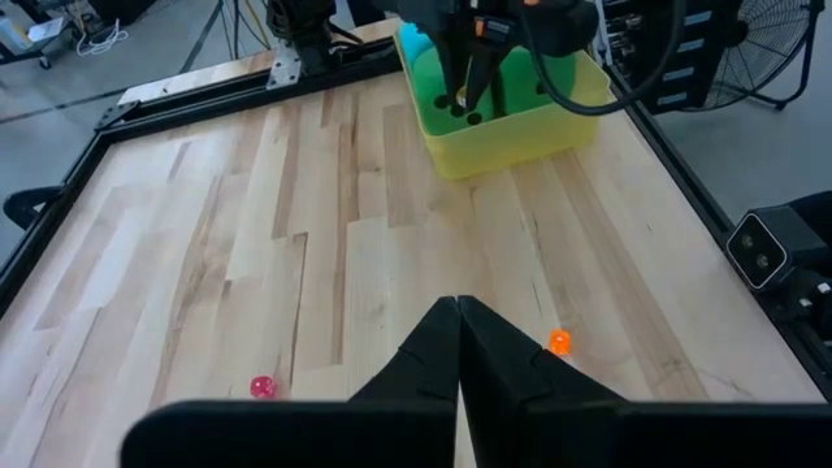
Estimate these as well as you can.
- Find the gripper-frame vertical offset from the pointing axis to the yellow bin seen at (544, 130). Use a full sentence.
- The vertical component of the yellow bin's offset from the gripper axis, in the wrist image, is 0.013 metres up.
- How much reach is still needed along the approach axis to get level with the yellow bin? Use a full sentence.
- The gripper's remaining advance to be level with the yellow bin is 0.331 metres.
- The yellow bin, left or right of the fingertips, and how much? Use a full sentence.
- The left-right offset of the yellow bin with respect to the end effector is 0.112 metres right.
